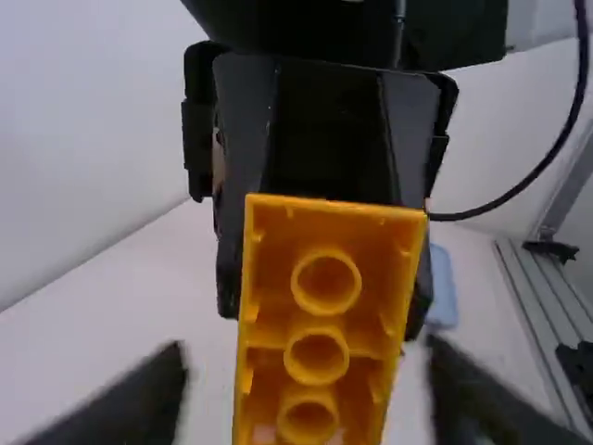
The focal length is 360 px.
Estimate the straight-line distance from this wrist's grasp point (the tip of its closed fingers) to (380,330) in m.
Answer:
0.033

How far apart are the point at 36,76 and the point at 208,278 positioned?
1.084ft

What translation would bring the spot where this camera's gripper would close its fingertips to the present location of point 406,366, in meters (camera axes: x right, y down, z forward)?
(0.134, 0.151, 0.381)

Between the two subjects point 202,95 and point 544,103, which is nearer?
point 202,95

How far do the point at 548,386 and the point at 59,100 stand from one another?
1.774 ft

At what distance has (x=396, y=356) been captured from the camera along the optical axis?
0.067 m

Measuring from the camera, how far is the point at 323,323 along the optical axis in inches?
2.60

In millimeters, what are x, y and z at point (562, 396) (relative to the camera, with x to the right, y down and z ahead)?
(46, 31, 64)

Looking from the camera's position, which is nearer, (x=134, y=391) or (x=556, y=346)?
(x=134, y=391)

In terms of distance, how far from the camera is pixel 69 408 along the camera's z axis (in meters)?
0.069

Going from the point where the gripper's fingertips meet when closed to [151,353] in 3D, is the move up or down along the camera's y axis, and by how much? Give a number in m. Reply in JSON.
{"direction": "down", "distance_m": 0.112}

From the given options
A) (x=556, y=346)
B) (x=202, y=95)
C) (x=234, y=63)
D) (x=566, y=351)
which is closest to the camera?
(x=234, y=63)

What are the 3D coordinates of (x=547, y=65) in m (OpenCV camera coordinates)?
(0.478, -0.316, 0.705)

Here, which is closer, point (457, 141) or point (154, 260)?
point (154, 260)

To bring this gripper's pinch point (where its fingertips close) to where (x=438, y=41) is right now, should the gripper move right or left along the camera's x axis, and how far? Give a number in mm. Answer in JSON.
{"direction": "right", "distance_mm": 64}

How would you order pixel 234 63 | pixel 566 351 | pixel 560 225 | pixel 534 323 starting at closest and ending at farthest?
pixel 234 63, pixel 566 351, pixel 534 323, pixel 560 225

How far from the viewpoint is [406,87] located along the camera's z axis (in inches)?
4.34

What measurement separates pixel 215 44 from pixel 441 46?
0.349 feet

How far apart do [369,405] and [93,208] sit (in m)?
0.577

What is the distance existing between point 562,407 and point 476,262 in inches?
31.12

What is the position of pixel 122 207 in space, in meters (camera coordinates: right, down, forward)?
(-0.304, -0.032, 0.602)

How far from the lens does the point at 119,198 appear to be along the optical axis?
59.0 cm

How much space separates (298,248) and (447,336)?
553 millimetres

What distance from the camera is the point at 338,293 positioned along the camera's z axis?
0.212 ft

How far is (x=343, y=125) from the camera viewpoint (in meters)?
0.126

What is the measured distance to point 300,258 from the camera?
64 mm

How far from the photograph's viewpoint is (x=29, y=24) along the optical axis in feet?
1.263
